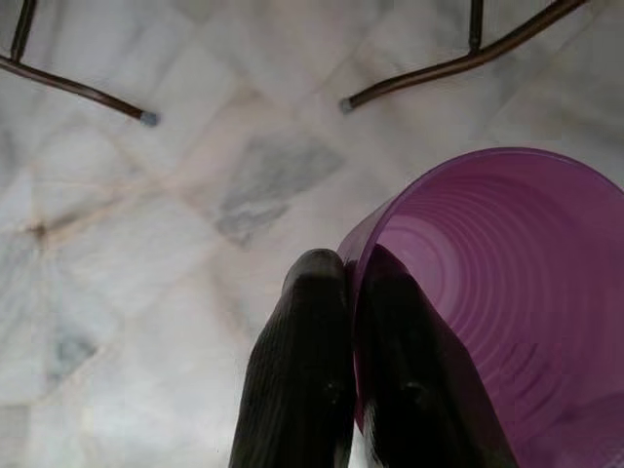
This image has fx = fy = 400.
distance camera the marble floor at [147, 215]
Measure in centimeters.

approximately 77.0cm

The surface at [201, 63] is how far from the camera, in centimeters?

approximately 81.8cm

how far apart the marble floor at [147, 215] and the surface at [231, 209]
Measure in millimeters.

approximately 172mm

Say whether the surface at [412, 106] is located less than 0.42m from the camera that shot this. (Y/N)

N

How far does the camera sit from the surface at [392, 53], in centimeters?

approximately 79.8cm

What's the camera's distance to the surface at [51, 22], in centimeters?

approximately 86.3cm

